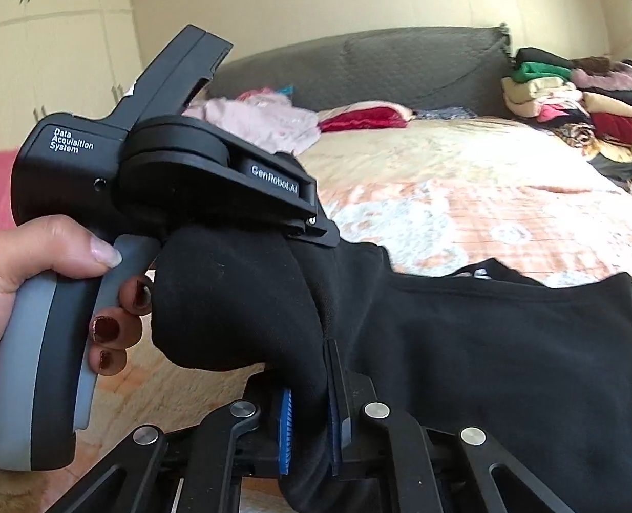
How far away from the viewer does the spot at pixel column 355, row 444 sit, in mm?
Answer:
67
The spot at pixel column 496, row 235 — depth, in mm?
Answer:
384
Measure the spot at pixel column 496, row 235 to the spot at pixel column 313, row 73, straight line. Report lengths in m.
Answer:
1.899
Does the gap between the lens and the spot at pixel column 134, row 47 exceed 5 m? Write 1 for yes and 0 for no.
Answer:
0
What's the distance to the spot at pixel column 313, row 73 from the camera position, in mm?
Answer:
1843
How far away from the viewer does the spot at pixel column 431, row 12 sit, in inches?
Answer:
61.3
